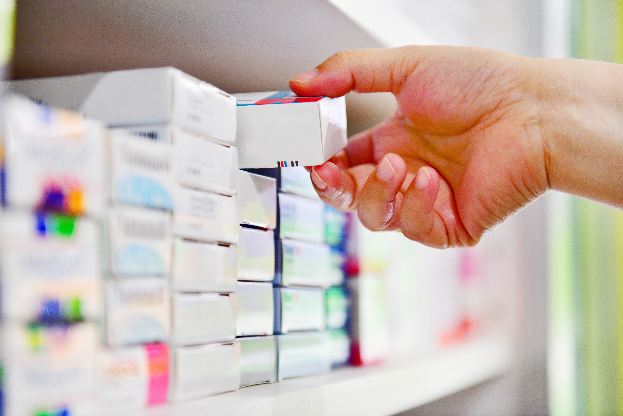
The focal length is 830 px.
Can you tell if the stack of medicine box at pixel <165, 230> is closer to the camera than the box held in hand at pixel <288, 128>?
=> Yes
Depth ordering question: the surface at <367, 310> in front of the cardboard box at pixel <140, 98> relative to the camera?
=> No
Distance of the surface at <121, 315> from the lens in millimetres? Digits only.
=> 313
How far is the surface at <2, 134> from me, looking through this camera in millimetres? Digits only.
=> 286
